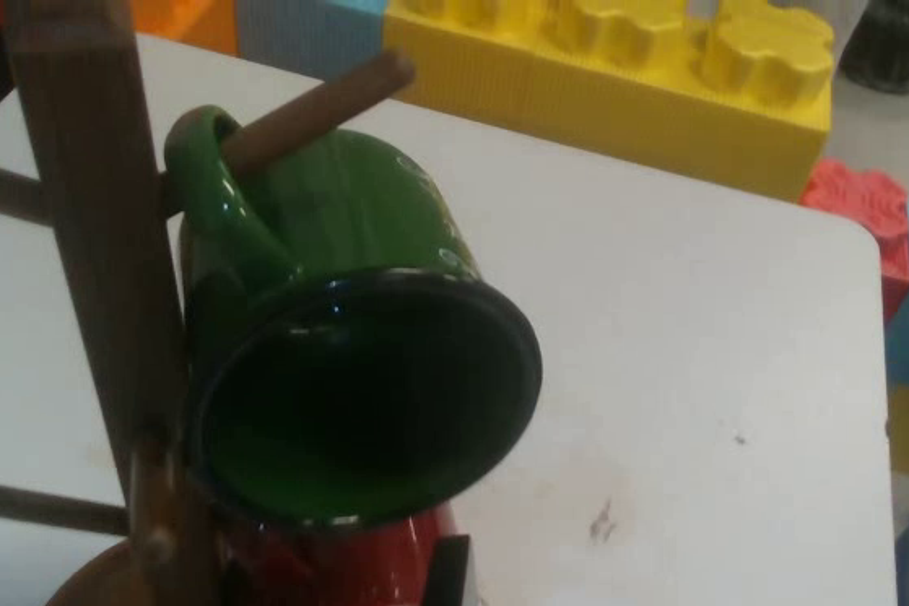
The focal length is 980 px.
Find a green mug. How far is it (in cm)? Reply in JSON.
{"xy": [365, 377], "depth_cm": 29.8}
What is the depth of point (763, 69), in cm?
95.3
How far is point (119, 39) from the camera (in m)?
0.184
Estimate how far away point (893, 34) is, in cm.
194.4
